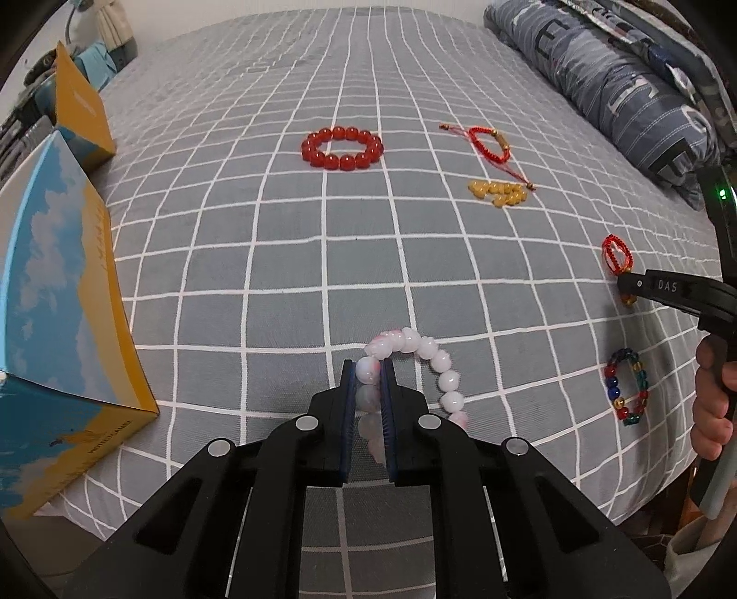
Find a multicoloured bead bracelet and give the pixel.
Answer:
[627,387]

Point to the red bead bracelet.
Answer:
(342, 149)

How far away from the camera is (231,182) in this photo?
0.676ft

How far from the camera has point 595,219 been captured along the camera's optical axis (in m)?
0.224

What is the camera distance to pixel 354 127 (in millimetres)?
257

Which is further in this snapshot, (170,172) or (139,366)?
(170,172)

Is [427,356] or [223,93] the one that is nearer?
[427,356]

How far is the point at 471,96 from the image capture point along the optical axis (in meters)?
0.346

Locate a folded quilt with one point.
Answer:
(622, 83)

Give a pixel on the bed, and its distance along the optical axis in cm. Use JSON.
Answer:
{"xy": [323, 258], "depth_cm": 17.7}

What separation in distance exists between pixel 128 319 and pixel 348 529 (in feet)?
0.657

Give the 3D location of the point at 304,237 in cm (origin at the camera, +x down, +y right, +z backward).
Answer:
(-4.4, -4.2, -18.4)

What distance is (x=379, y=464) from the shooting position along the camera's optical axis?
12.5 cm

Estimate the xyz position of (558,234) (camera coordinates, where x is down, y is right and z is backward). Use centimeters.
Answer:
(-6.1, 17.2, -20.7)

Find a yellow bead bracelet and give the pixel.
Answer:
(499, 192)

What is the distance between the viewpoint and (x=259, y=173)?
8.35 inches

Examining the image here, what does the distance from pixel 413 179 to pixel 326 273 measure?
114 millimetres

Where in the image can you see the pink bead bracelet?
[433, 364]

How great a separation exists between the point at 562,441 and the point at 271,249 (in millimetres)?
227

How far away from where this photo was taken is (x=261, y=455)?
62 mm

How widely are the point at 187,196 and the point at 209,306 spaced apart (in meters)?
0.117

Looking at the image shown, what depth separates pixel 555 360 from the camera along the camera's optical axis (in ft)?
0.518

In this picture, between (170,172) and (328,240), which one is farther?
(170,172)
